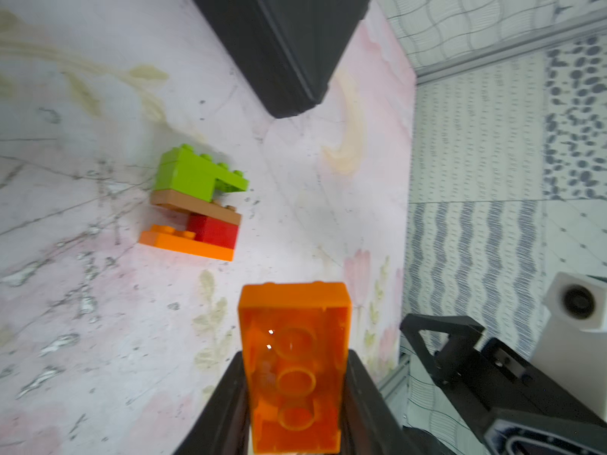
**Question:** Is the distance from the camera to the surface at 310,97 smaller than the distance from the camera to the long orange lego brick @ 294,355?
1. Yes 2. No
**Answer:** 2. No

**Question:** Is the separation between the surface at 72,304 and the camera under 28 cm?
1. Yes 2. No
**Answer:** 1. Yes

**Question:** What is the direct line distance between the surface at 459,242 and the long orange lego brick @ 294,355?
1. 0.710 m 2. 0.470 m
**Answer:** 1. 0.710 m

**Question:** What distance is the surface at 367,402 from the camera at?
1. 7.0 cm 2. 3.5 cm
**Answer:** 1. 7.0 cm

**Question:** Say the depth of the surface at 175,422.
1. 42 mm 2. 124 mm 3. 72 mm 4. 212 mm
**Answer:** 4. 212 mm

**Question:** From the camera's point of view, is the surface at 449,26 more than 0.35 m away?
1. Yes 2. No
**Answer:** 1. Yes

